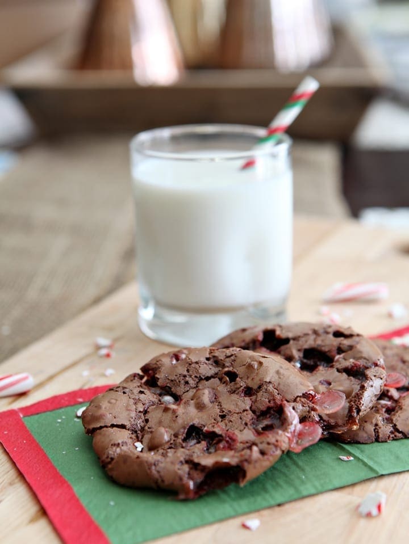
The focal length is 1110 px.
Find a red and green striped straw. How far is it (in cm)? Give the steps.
Location: (288, 113)
Edge pixels: (245, 168), (314, 79)
Apparent size = √((314 - 245)² + (168 - 79)²) = 113 px
True size ≈ 5.1 cm
Distance = focal length · true size / apparent size = 1110 · 5.1 / 113 = 50.1 cm
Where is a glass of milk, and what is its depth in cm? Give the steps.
Location: (211, 230)
Edge pixels: (207, 344), (214, 124)
Apparent size = √((214 - 207)² + (344 - 124)²) = 220 px
True size ≈ 9.9 cm
Distance = focal length · true size / apparent size = 1110 · 9.9 / 220 = 50.0 cm
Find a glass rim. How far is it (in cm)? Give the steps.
Location: (209, 131)
Edge pixels: (130, 141), (292, 142)
Apparent size = √((292 - 130)² + (142 - 141)²) = 162 px
True size ≈ 7.6 cm
Distance = focal length · true size / apparent size = 1110 · 7.6 / 162 = 52.1 cm
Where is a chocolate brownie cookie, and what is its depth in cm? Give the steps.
Location: (199, 421)
Edge pixels: (94, 438), (307, 402)
Apparent size = √((307 - 94)² + (438 - 402)²) = 216 px
True size ≈ 8.0 cm
Distance = focal length · true size / apparent size = 1110 · 8.0 / 216 = 41.1 cm
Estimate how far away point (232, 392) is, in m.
0.420
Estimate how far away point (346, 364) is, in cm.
43.8
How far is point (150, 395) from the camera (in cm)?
42.8
